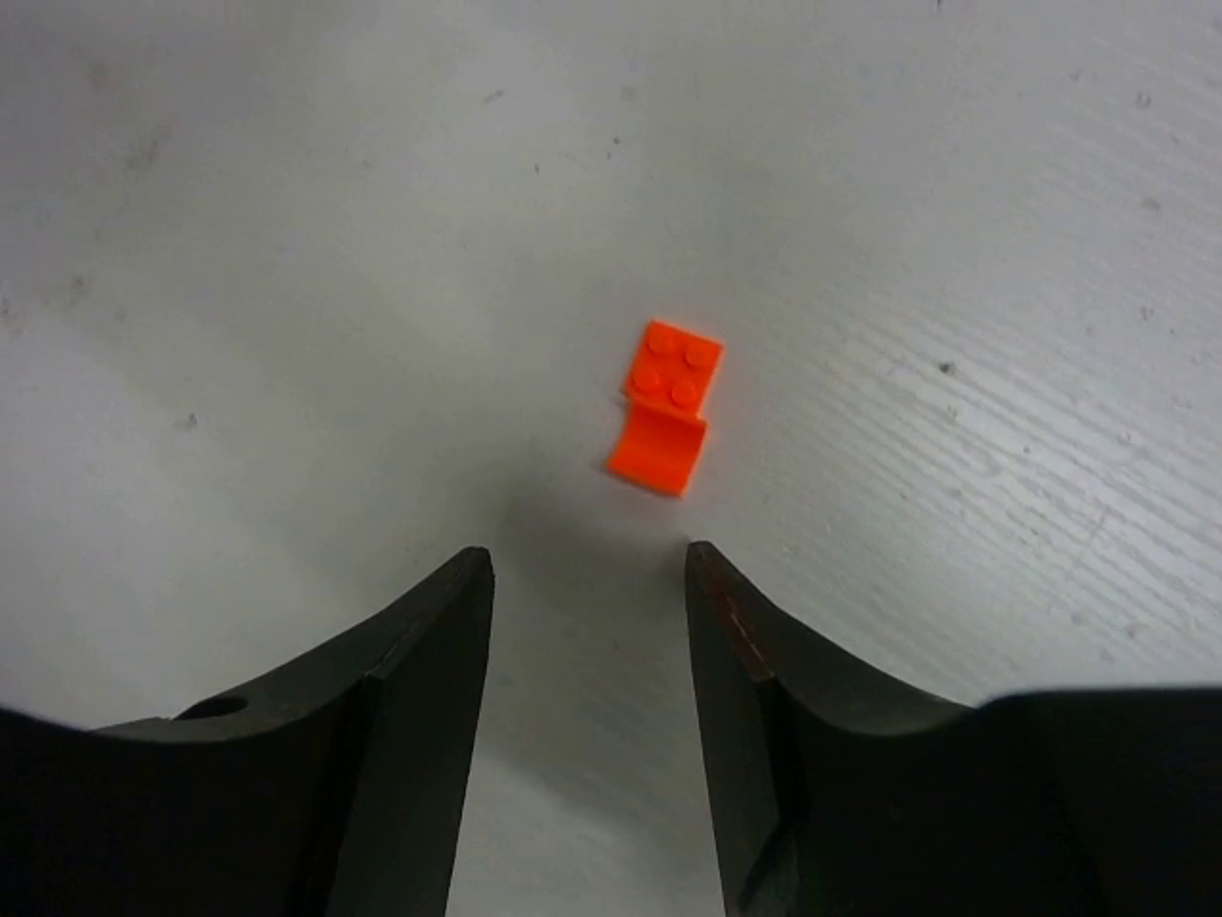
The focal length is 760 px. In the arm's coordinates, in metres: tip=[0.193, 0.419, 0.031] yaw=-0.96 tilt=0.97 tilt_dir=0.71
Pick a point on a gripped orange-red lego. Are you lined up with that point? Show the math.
Gripped orange-red lego: at (673, 371)
Spot straight below the gripper: (595, 560)
Gap right in the image ≈ 0.016 m
Gap up in the image ≈ 0.037 m
Image right, in the arm's axes = (cos(yaw), sin(yaw)) = (cos(-0.96), sin(-0.96)) = (0.574, -0.819)
Image up, in the arm's axes = (-sin(yaw), cos(yaw)) = (0.819, 0.574)
Move = gap right × image right + gap up × image up = 0.016 × (0.574, -0.819) + 0.037 × (0.819, 0.574) = (0.039, 0.008) m
Target = tip + move = (0.193, 0.419) + (0.039, 0.008) = (0.232, 0.427) m
Distance to move = √(0.039² + 0.008²) = 0.040 m
Lined up (within 0.02 m)? 0.040 ≥ 0.02, so no
